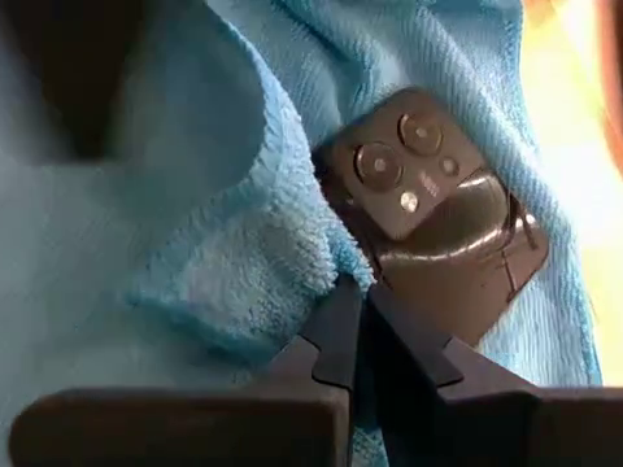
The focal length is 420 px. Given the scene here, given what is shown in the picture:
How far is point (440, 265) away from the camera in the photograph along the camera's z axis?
0.119 m

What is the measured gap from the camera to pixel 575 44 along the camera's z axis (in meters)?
0.182

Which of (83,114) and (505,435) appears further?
(83,114)

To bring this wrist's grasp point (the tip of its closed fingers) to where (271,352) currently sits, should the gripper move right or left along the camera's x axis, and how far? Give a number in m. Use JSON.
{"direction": "left", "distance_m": 0.025}

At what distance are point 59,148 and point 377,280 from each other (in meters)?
0.091

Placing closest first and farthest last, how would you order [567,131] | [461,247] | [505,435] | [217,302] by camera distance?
[505,435], [217,302], [461,247], [567,131]

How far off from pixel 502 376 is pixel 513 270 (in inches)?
2.92

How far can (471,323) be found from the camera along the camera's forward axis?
11.8 cm

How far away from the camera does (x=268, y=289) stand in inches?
3.99

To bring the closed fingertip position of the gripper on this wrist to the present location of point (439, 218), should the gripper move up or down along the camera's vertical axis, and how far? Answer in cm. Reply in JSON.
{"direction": "up", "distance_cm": 2.3}

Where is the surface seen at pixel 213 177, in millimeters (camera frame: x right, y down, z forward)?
(-26, -15, 114)

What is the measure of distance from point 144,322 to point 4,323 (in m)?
0.031

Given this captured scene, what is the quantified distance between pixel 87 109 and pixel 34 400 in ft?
0.244

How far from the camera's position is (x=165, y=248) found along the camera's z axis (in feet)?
0.346

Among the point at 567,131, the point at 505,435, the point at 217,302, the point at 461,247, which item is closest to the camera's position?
the point at 505,435

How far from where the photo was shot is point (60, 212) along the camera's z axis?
109 millimetres

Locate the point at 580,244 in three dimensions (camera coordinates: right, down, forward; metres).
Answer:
(0.100, 0.004, 0.152)

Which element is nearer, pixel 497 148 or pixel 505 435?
pixel 505 435

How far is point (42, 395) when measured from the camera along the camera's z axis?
0.098m

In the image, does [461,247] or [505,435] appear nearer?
[505,435]

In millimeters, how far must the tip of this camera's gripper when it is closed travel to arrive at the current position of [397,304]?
20

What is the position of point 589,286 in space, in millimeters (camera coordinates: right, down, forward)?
(101, 19, 148)

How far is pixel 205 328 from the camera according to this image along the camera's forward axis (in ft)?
0.335

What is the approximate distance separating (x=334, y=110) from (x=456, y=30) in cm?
5.8

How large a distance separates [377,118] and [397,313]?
6.6cm

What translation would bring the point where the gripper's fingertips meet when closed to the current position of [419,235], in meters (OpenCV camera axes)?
(0.015, -0.018, 0.010)

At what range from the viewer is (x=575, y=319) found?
0.433ft
